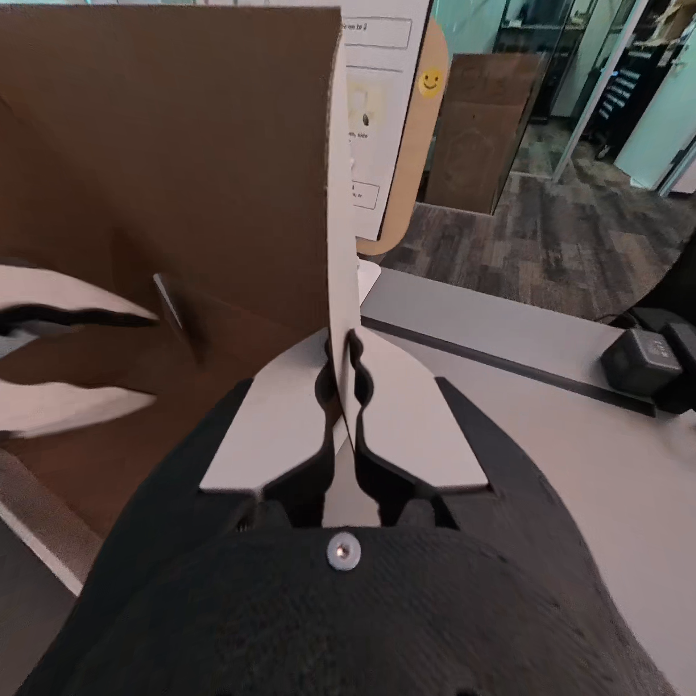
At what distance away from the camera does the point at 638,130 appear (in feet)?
10.594

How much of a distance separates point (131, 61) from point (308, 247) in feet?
0.392

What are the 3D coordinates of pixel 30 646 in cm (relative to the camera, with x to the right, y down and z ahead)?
(-24.5, 23.0, 22.5)

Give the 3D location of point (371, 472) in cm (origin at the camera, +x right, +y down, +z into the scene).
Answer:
(0.6, 3.0, 7.0)

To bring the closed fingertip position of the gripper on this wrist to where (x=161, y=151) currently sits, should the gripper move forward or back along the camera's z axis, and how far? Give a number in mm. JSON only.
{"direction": "forward", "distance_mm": 39}

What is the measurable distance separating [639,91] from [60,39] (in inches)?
204.53

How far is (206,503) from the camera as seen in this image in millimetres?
61

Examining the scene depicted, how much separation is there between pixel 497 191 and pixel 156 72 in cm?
278.4

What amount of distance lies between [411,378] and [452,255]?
214.3 cm

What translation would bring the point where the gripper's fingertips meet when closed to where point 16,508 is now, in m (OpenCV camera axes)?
(-0.235, 0.122, 0.063)

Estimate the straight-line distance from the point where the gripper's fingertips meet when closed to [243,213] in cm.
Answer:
12.0

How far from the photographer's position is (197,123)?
6.10 inches

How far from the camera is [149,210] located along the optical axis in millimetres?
249

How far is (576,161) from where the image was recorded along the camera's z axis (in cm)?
358.1

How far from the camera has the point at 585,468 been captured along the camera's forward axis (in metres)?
0.331

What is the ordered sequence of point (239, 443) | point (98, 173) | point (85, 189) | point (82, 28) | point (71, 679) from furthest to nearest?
point (85, 189) > point (98, 173) > point (82, 28) > point (239, 443) > point (71, 679)

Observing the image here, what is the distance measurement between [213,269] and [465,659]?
1.011 ft

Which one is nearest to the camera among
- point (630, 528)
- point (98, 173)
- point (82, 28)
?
point (82, 28)

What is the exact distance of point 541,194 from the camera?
2.830m

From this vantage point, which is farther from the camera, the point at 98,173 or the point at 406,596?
the point at 98,173

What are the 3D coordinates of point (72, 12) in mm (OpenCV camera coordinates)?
(-130, -158, 137)

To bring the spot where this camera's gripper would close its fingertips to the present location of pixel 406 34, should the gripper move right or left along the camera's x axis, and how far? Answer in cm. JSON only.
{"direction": "right", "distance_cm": 5.9}

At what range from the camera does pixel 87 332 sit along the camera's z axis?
0.342m

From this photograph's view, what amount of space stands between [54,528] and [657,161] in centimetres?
473.7

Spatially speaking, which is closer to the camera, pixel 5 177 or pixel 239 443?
pixel 239 443

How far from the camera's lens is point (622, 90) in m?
3.351

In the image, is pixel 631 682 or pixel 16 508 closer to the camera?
pixel 631 682
